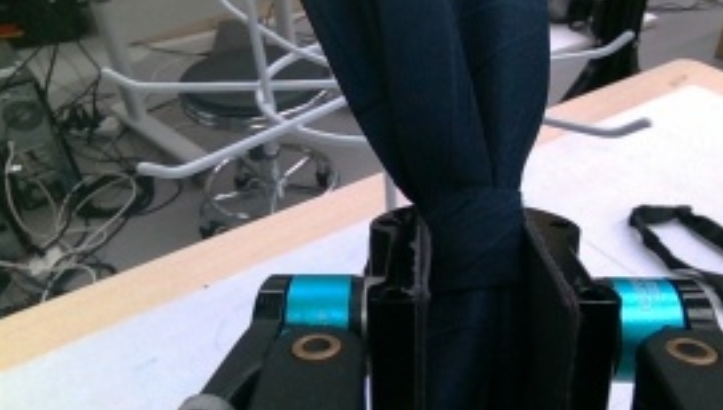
I'm trying to tell which is farther from the camera, pixel (447, 129) or pixel (94, 78). Pixel (94, 78)
which one is more distant pixel (400, 97) or pixel (689, 137) Pixel (689, 137)
Which is the more faraway one, pixel (618, 158) or pixel (81, 67)? Pixel (81, 67)
Determine whether pixel (46, 374) is located at a distance greater than 24 centimeters from the camera. Yes
Pixel (618, 158) to pixel (94, 78), how far? 206.5 centimeters
